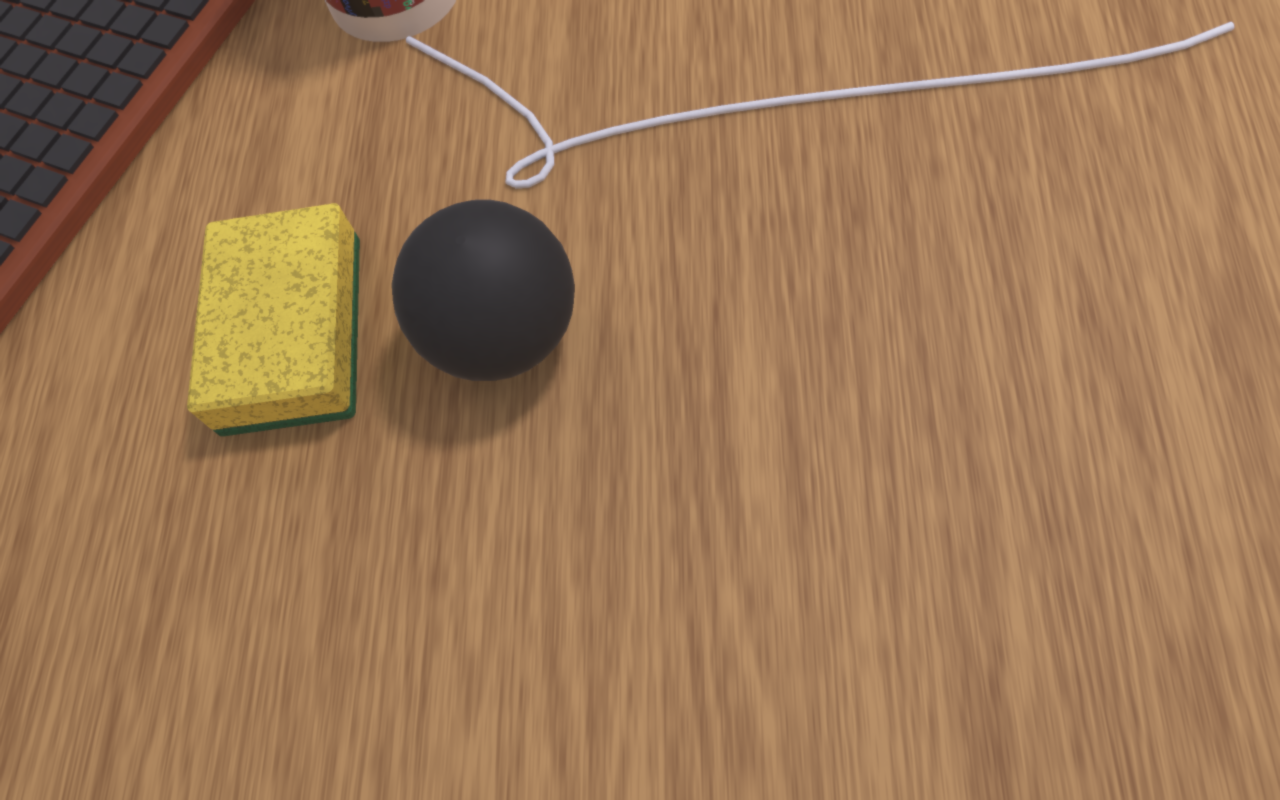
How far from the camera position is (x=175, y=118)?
1.571 ft

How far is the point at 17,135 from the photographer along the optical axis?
1.520 feet

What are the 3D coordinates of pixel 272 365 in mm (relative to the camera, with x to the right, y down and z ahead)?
(-138, -13, 383)

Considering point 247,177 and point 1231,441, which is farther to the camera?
point 247,177

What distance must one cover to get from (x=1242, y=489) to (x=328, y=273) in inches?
13.40

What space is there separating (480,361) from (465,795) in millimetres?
145

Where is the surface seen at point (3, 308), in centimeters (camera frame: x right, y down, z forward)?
(-26.8, -3.8, 43.1)

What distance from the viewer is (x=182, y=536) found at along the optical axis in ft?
1.267

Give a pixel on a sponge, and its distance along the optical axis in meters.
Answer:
(276,322), 0.391 meters

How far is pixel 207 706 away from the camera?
0.357 metres

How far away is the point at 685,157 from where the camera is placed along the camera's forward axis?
1.433 feet

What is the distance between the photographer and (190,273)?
0.439 meters

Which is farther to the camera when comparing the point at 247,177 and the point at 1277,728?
the point at 247,177

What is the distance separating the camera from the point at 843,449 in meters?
0.372

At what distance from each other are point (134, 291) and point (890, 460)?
32.1 cm

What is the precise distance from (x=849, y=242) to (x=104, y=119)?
33.4 centimetres

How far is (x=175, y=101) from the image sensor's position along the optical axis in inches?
18.87

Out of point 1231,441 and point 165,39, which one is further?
point 165,39
